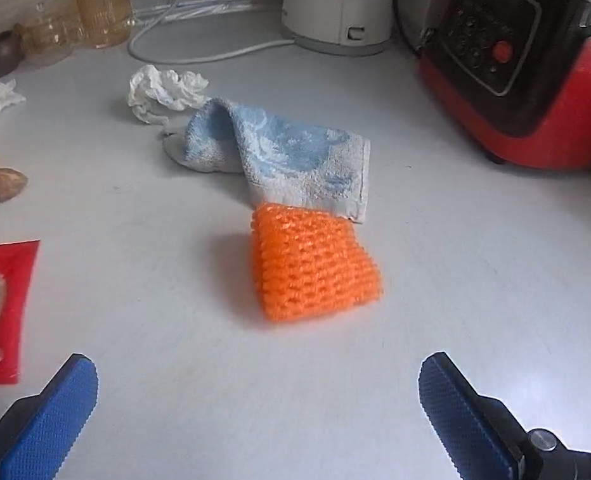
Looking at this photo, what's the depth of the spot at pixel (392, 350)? I'd estimate 22 cm.
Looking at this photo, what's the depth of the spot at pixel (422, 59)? I'd estimate 40 cm.
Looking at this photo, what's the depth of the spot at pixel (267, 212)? I'd estimate 23 cm.
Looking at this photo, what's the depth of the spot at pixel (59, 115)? I'd estimate 35 cm.
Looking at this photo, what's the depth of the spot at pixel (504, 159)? I'd estimate 32 cm.
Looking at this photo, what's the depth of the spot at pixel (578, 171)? I'd estimate 35 cm.
